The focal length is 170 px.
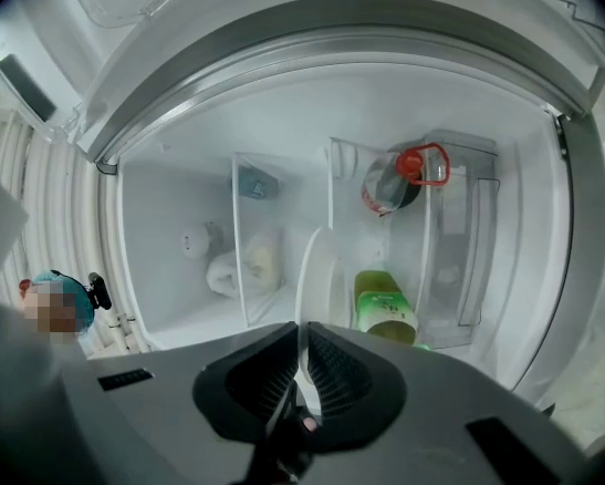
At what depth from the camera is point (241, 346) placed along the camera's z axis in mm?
69

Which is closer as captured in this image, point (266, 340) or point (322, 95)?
point (266, 340)

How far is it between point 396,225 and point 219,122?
46.5 centimetres

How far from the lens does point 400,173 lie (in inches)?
8.27

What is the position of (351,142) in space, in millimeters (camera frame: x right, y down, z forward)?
(91, -189, 282)

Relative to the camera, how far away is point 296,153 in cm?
34.4

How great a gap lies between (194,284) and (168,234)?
0.166m

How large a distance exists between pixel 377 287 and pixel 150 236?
21.58 inches

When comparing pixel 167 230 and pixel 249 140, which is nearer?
pixel 249 140

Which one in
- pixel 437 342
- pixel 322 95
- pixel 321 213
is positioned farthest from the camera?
pixel 321 213

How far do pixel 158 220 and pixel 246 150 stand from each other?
11.01 inches

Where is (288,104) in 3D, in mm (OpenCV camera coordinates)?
(-19, -178, 181)

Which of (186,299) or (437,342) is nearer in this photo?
(437,342)

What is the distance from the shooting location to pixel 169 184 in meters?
0.361

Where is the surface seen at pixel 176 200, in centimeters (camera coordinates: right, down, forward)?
(-34.3, -11.4, 38.8)

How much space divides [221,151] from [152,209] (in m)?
0.226

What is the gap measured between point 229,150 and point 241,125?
3.86 inches

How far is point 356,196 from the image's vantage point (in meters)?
0.527

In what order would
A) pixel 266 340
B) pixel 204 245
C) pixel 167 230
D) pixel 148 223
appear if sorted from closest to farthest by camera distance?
pixel 266 340 < pixel 148 223 < pixel 167 230 < pixel 204 245

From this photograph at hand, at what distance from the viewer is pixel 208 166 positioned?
376 millimetres

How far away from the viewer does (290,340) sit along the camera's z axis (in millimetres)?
93

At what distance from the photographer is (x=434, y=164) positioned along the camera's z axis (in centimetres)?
22.1

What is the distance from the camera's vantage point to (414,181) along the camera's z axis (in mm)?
205
